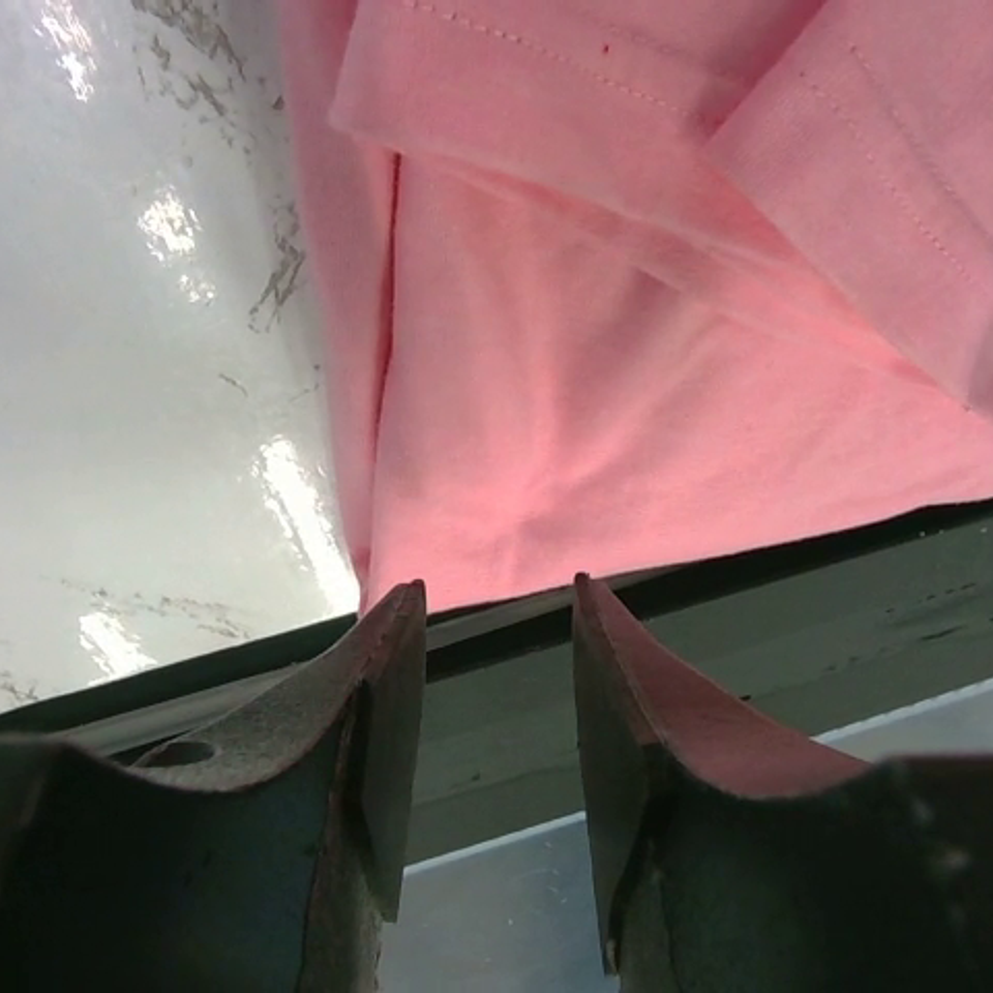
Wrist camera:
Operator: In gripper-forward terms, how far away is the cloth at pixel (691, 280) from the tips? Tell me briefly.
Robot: 4.2 centimeters forward.
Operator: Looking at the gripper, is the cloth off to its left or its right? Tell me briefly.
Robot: Right, as far as I can tell.
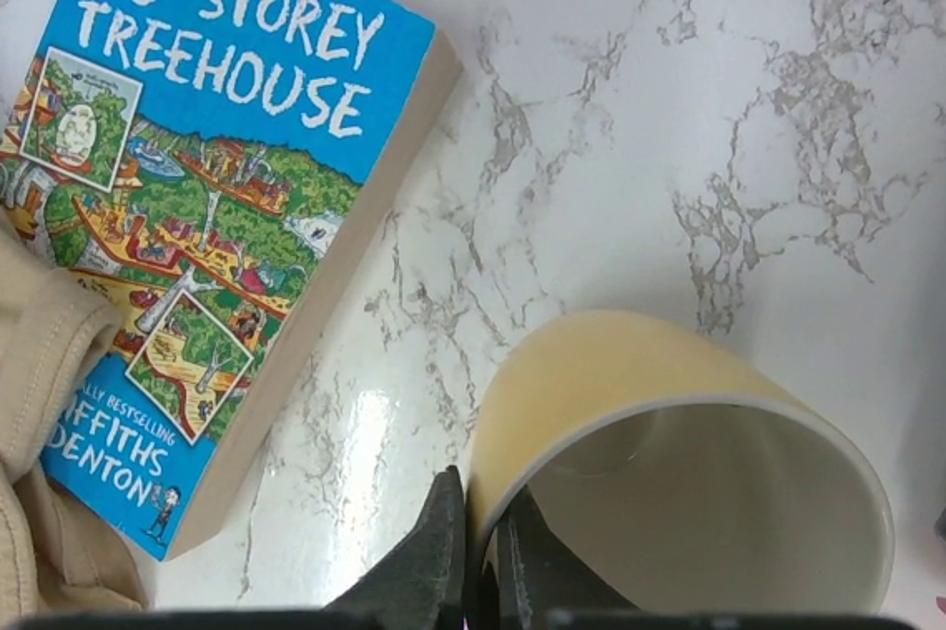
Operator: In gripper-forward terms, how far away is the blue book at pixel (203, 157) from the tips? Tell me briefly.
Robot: 11.8 centimeters forward.
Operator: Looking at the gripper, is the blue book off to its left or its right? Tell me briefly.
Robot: Left, as far as I can tell.
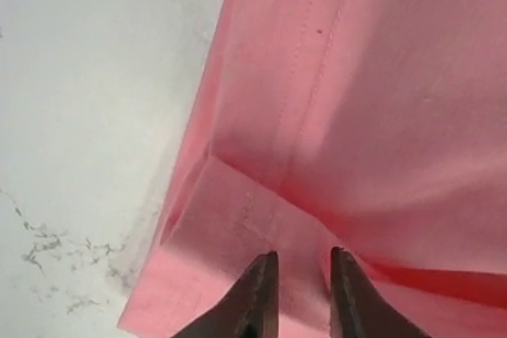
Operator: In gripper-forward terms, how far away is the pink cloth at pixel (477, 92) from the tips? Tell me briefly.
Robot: 2.7 centimeters forward.
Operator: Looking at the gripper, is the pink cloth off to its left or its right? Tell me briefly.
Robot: Right, as far as I can tell.
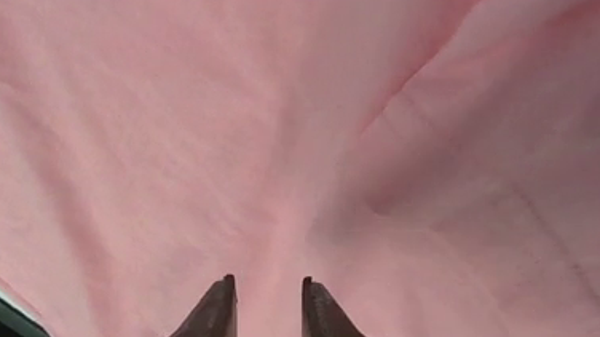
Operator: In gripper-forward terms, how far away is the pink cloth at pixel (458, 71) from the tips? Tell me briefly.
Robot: 2.7 centimeters forward.
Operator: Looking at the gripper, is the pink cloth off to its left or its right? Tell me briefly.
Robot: Right, as far as I can tell.
